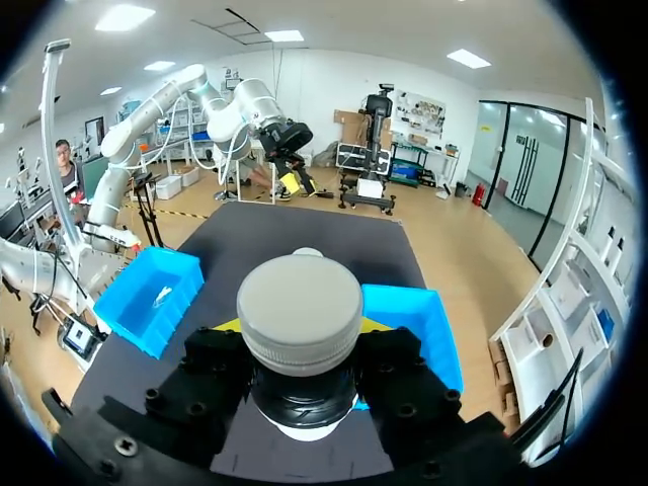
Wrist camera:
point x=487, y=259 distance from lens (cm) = 183.9
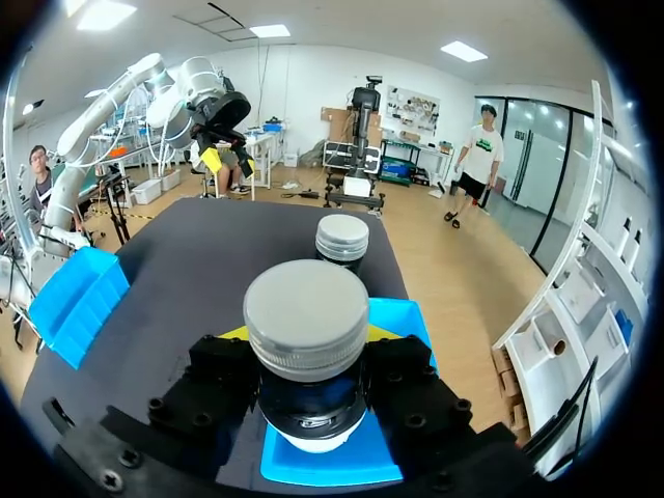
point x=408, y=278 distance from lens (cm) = 159.1
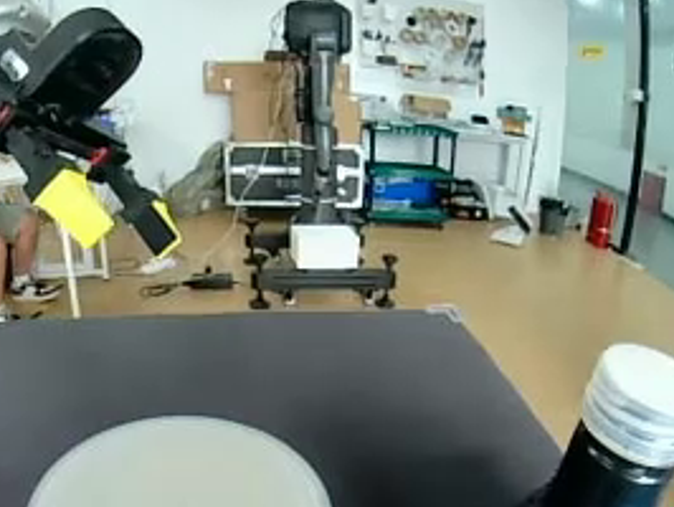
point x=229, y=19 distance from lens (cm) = 379.5
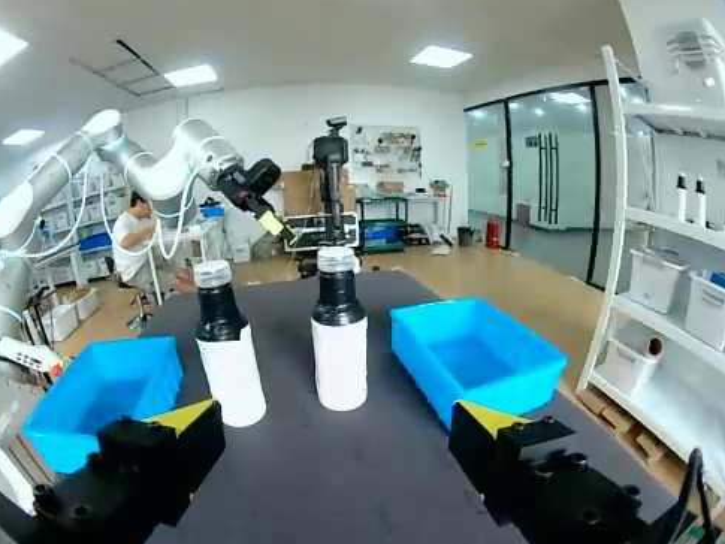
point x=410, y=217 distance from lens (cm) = 476.8
